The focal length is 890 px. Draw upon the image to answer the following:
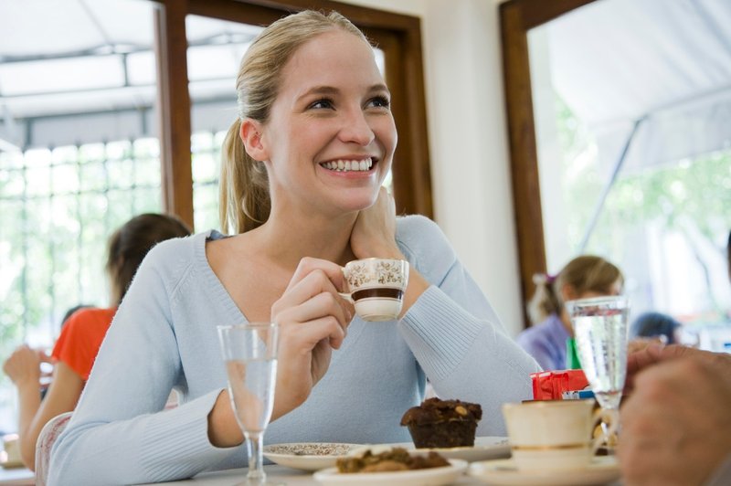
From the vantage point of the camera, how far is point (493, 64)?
4.34 m

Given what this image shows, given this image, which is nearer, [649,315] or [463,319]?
[463,319]

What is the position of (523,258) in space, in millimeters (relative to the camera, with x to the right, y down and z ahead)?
(758, 72, 4281)

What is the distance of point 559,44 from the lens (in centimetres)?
450

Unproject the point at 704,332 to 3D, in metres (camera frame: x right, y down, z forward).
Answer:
(1.65, 0.44, 4.32)

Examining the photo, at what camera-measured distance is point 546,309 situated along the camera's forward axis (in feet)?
13.1

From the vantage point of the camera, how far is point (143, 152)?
3.80m

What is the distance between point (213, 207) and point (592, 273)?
1.65 m

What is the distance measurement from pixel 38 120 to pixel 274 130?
7.75 feet

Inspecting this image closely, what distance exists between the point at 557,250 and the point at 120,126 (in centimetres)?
220

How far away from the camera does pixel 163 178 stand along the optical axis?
3.75m

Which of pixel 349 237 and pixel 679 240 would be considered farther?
pixel 679 240

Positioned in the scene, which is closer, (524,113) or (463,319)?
(463,319)

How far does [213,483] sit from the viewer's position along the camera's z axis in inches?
43.7

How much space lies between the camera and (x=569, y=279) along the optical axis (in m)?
3.84

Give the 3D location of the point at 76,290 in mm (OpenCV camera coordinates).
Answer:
(-1215, 201, 3740)

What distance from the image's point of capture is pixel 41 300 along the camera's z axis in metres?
3.70

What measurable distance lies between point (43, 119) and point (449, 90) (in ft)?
6.12

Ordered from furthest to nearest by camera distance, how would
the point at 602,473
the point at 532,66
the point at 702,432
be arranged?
1. the point at 532,66
2. the point at 602,473
3. the point at 702,432

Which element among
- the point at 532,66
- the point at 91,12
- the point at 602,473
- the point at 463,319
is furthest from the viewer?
the point at 532,66

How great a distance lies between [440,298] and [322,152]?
33 cm

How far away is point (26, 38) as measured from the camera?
3600mm

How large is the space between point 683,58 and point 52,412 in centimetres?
331
